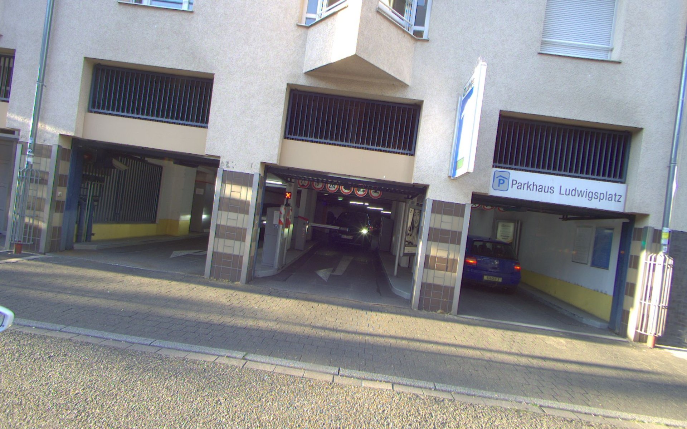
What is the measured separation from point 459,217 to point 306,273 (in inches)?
164

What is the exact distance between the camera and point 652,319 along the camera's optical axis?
6.24 meters

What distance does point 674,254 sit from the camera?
250 inches

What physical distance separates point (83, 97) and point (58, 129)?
0.78 metres

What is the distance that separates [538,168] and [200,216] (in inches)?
453

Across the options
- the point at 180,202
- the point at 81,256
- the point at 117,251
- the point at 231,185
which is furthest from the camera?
the point at 180,202

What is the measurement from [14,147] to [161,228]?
13.1 feet

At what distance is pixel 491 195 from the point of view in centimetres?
665

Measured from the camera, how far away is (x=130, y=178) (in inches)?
454

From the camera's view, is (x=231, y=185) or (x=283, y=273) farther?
(x=283, y=273)

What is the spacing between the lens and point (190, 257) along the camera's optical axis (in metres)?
8.87

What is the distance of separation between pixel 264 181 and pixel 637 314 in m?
7.27

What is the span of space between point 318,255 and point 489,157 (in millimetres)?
7267

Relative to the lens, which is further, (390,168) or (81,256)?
(81,256)

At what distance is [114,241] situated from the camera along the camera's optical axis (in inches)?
359

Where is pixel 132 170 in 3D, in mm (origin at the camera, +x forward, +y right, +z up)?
(9749, -5857, 1419)

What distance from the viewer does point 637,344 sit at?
630 centimetres

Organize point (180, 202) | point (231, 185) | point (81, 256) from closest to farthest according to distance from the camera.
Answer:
point (231, 185), point (81, 256), point (180, 202)

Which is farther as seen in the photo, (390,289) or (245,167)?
(390,289)

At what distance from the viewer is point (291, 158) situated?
681 centimetres

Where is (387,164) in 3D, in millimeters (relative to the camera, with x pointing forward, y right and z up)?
(6737, 805, 1084)

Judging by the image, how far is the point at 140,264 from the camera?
7.22 meters

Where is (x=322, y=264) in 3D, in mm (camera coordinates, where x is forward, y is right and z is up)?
(10661, -674, -1162)
